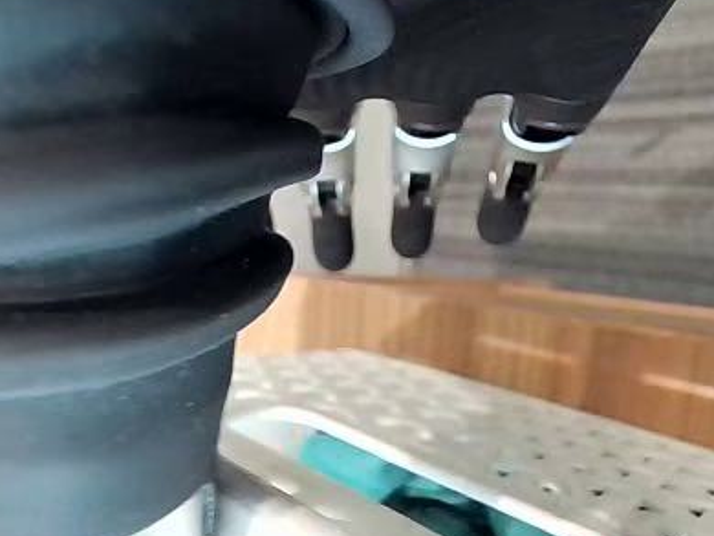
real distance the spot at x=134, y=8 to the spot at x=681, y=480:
16.6 centimeters
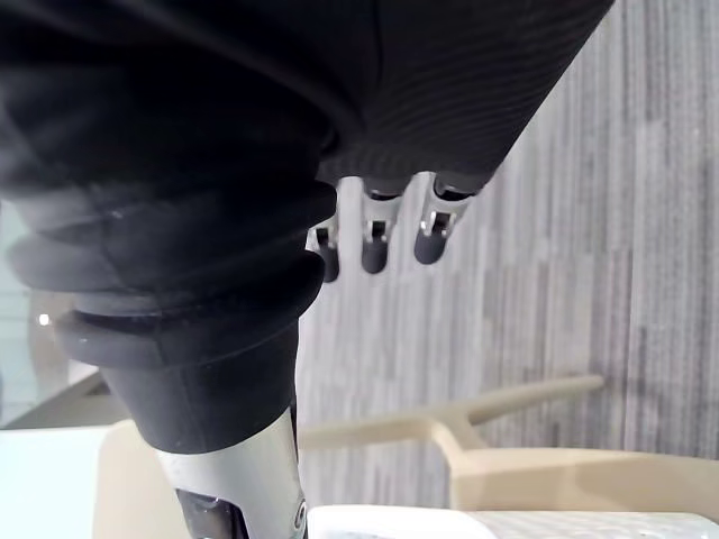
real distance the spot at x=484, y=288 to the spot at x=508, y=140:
77.4 centimeters
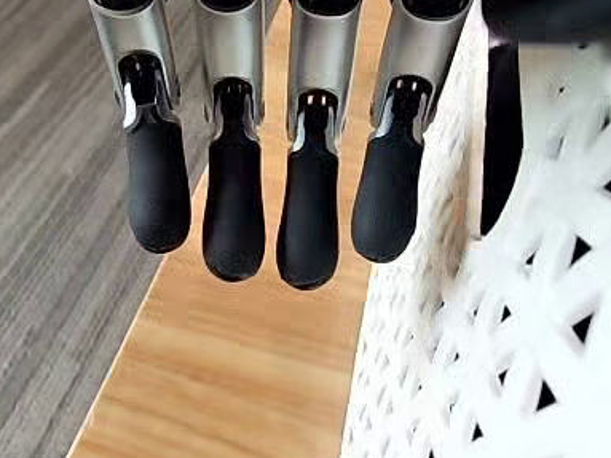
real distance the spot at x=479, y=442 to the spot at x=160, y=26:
10.1 centimeters
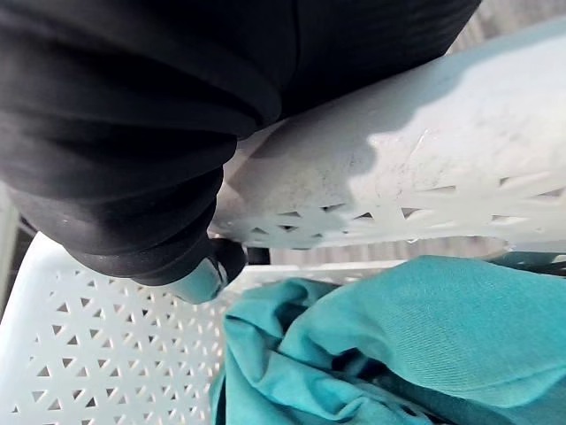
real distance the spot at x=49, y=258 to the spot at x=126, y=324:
5.5 centimeters
